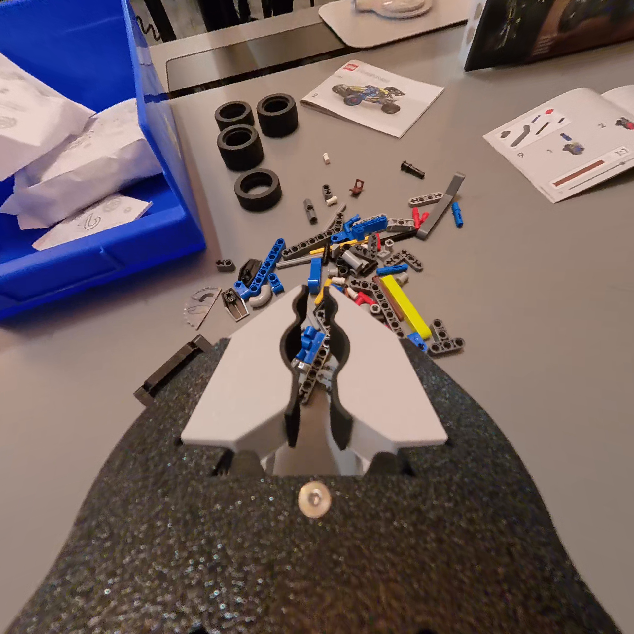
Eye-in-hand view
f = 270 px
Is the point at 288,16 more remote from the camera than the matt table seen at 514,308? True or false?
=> True
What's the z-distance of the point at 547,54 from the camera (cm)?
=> The z-distance from the camera to the point at 547,54 is 31 centimeters.
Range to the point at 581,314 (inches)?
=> From the lens, the point at 581,314 is about 7 inches away.
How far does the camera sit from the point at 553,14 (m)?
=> Measured from the camera, the point at 553,14 is 0.28 meters away.
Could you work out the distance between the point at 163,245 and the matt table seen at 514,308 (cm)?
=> Going straight from the point at 163,245 to the matt table seen at 514,308 covers 26 centimeters.
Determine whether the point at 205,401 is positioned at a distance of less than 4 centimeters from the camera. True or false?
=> False
